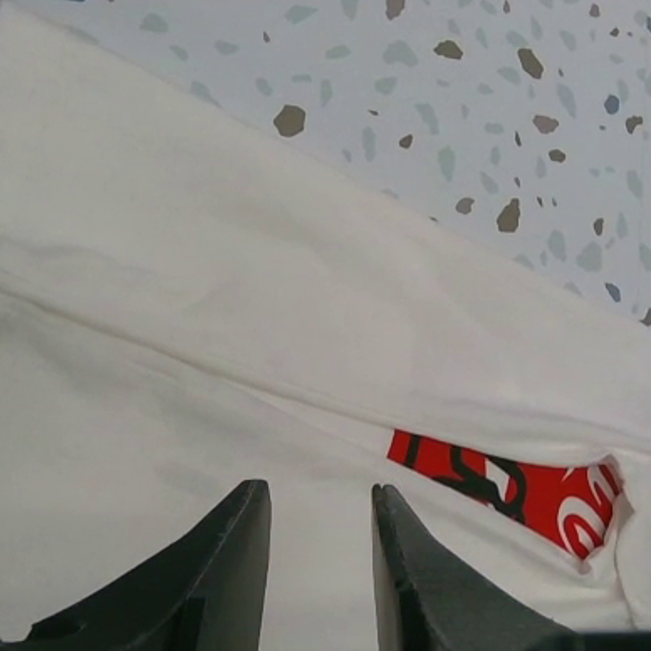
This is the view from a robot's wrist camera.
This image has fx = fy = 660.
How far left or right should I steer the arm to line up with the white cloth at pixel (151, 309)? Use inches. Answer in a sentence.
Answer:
To be in line with the white cloth at pixel (151, 309), the fingertips should slide 3.1 in left.
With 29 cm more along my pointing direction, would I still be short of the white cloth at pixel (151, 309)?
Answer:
no
